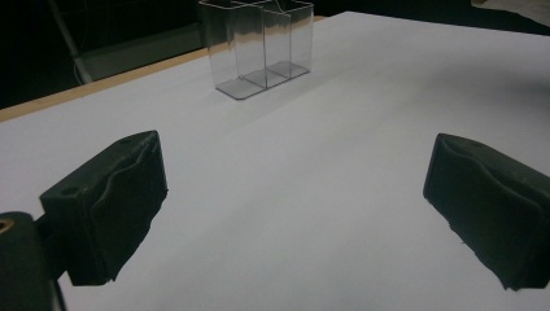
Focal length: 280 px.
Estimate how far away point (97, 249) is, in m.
0.063
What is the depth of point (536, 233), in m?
0.061
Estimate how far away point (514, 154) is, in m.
0.236
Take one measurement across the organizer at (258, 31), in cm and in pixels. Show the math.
True size ≈ 13.3 cm
Edge pixels: (208, 49), (310, 49)
Size in pixels = 310 − 208 = 102 px
